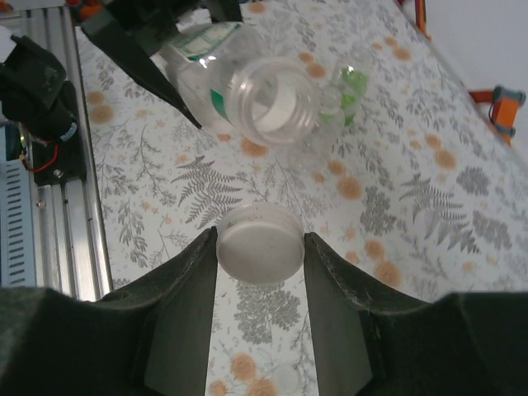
true width of the small round white plastic cap seen at (261,235) - 4cm
estimated depth of the small round white plastic cap seen at (261,235) - 13cm
